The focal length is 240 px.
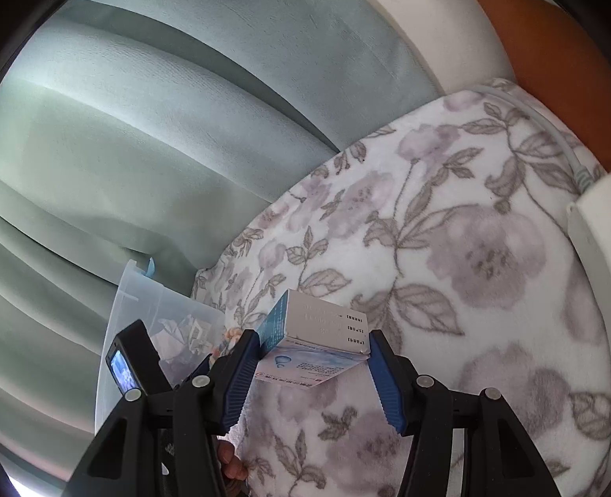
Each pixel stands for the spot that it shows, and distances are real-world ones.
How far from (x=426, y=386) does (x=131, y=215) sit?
388mm

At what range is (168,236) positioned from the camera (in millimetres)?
353

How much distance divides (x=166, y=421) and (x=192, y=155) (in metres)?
0.25

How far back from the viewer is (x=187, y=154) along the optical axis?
0.23 meters

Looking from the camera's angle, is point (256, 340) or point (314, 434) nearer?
point (256, 340)

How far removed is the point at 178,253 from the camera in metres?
0.40

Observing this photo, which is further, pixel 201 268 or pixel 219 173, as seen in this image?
pixel 201 268

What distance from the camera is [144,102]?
0.16m

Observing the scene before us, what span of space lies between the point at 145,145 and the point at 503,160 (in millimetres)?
331

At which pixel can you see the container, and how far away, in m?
(148,300), 0.259 m

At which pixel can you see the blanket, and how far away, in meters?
(483,249), 0.109 meters

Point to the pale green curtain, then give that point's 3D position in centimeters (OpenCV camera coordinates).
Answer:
(148, 130), at (-16.0, -12.5, 19.1)

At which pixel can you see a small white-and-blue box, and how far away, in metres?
(317, 331), 0.100 metres

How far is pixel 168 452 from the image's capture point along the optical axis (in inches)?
4.01

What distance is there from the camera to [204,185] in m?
0.29

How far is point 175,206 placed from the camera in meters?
0.31

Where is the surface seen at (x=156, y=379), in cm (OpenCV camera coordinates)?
(-11.4, 9.5, 13.8)

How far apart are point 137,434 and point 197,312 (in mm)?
290

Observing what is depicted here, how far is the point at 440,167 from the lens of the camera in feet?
0.51

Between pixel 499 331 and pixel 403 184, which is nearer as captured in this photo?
pixel 499 331

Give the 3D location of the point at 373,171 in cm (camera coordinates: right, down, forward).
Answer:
(6.2, -7.2, 21.3)
